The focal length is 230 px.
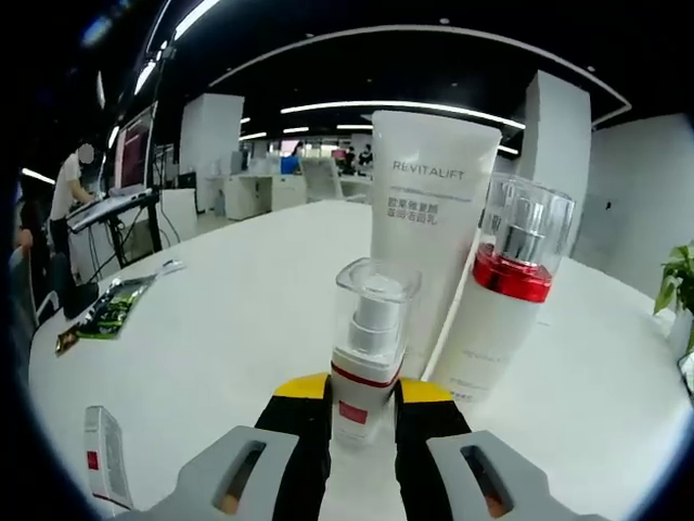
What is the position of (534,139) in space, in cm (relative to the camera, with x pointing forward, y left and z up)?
(168.1, -190.5, 147.0)

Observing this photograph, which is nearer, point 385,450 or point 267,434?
point 267,434

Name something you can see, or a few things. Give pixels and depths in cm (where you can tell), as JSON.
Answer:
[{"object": "white worktop", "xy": [217, 315], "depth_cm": 22.5}, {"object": "taller pump bottle", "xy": [501, 288], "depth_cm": 8.4}, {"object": "small pump bottle", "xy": [369, 353], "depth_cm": 8.5}, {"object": "white carton", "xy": [105, 470]}, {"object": "white tube", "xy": [432, 233], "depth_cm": 9.6}]

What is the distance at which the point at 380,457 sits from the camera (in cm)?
11.5

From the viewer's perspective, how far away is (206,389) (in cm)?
13.9

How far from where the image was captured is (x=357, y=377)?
0.087m

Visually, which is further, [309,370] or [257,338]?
[257,338]

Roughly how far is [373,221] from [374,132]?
0.043 metres

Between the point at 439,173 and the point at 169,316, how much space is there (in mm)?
306

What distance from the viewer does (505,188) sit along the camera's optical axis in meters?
0.082

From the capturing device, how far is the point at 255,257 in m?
0.373

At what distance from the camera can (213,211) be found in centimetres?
350.9

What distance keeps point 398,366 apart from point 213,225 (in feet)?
11.787

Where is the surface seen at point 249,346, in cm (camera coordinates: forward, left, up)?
(19.4, 10.7, -7.1)

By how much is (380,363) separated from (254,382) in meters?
0.133

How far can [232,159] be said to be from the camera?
2.902 meters

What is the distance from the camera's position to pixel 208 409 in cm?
12.3

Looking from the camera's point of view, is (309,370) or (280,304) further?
(280,304)
